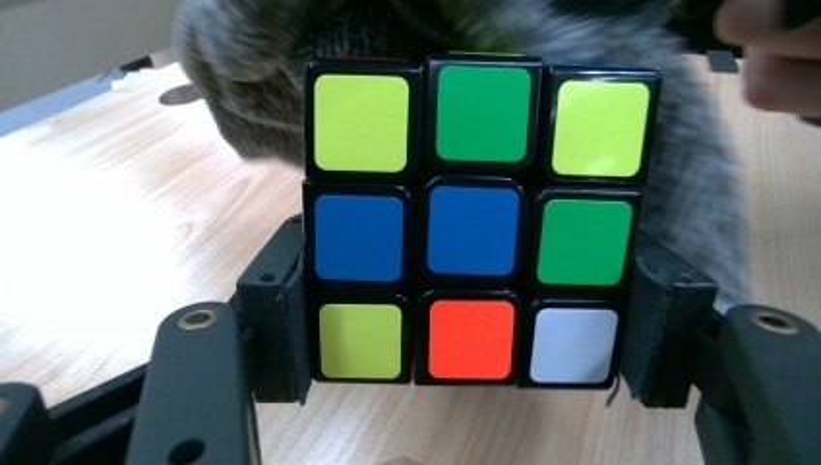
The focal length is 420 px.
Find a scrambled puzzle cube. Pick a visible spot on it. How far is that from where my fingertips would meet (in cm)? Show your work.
Where the fingertips would meet: pixel (445, 260), depth: about 11.4 cm
Scrambled puzzle cube: pixel (479, 227), depth: about 7.6 cm
Ahead = object depth - fingertip depth = 7.6 - 11.4 = -3.8 cm
Right of the fingertips: about 0.3 cm
Down from the fingertips: about -0.8 cm
Distance = sqrt(ahead^2 + right^2 + down^2) = sqrt((-3.8)^2 + 0.3^2 + (-0.8)^2) = 3.9 cm
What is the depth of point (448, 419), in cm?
15.8
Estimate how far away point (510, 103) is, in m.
0.070
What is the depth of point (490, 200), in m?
0.074
